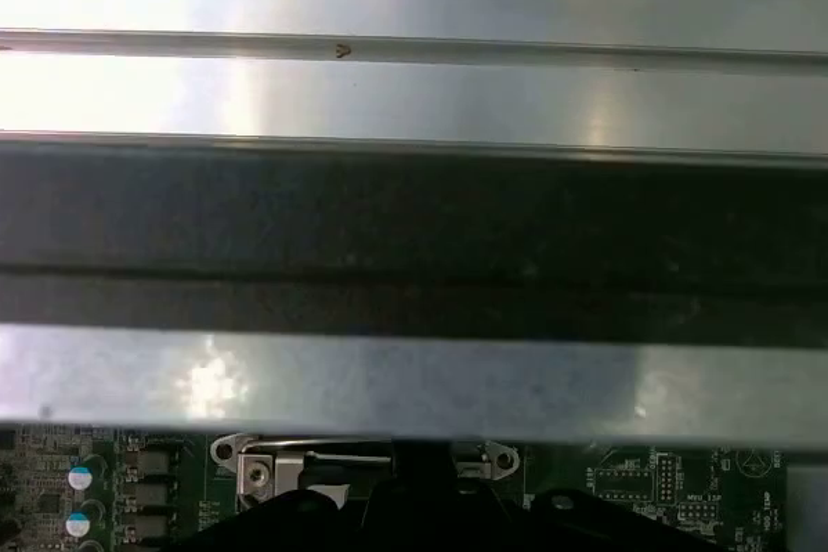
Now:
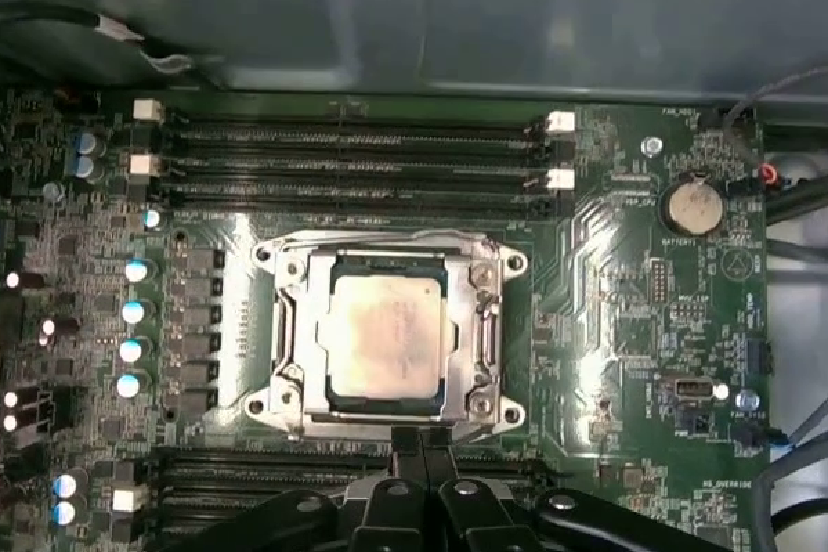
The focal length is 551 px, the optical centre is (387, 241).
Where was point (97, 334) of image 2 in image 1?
[40, 538]
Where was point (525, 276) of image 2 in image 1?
[517, 477]
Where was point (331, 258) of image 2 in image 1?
[299, 461]
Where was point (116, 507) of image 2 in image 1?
out of view
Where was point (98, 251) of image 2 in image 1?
[40, 444]
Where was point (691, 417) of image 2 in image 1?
out of view
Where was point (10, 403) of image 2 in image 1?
out of view
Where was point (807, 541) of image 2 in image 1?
out of view
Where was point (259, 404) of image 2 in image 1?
out of view
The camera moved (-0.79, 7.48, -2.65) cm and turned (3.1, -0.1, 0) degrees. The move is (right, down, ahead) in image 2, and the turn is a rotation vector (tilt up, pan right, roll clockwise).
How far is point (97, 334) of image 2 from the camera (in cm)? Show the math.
In image 1: (40, 538)
Lens distortion: small
Corrected for the turn = (40, 538) rotated by (-3.1, 0.1, 0) degrees = (30, 577)
Shift in y = 577 - 334 = 243 px
Pixels from centre = 577 - 241 = 336 px
Depth = (focal length * move down - pixels from centre * move ahead) / shift = (551 * 7.48 - 336 * (-2.65)) / 243 = (4121.48 - (-890.4)) / 243 = 5011.88 / 243 = 20.6 cm
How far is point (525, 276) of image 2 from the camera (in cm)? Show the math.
In image 1: (517, 477)
Lens distortion: small
Corrected for the turn = (517, 477) rotated by (-3.1, 0.1, 0) degrees = (521, 513)
Shift in y = 513 - 276 = 237 px
Pixels from centre = 513 - 241 = 272 px
Depth = (focal length * move down - pixels from centre * move ahead) / shift = (551 * 7.48 - 272 * (-2.65)) / 237 = (4121.48 - (-720.8)) / 237 = 4842.28 / 237 = 20.4 cm
